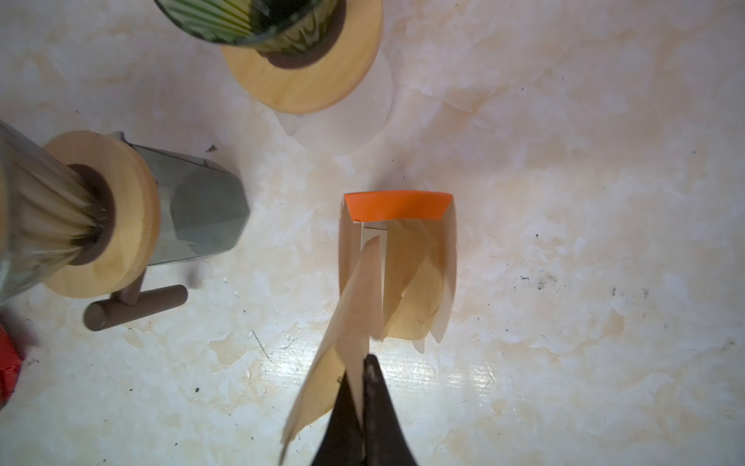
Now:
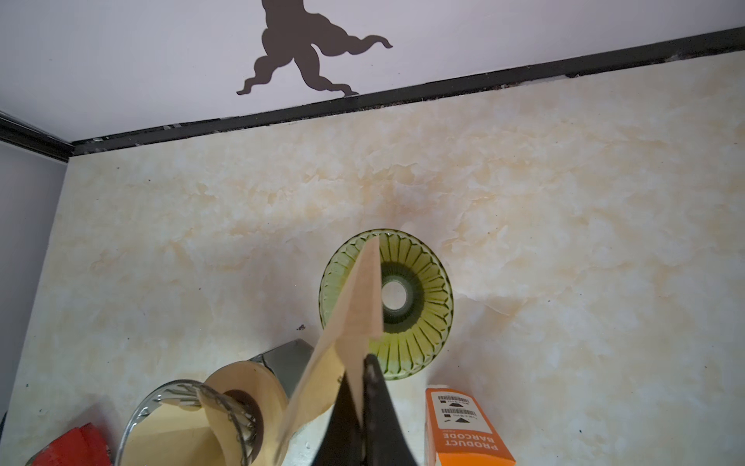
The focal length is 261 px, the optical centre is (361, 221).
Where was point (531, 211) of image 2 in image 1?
out of view
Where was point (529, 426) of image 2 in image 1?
[480, 236]
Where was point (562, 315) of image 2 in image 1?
[536, 106]
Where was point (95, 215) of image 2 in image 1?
out of view
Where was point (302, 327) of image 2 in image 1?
[212, 149]
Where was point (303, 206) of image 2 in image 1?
out of view
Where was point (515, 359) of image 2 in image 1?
[472, 163]
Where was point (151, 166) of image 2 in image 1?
out of view
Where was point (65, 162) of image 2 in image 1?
out of view
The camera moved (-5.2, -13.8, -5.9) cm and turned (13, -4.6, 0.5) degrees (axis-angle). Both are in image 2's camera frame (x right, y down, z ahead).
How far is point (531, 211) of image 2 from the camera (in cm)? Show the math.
Match in image 1: out of view, so can't triangulate
Depth: about 31.1 cm
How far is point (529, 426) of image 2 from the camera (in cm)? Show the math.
Match in image 1: (480, 236)
Lens distortion: small, but non-square pixels can throw off triangulation
Depth: about 27.0 cm
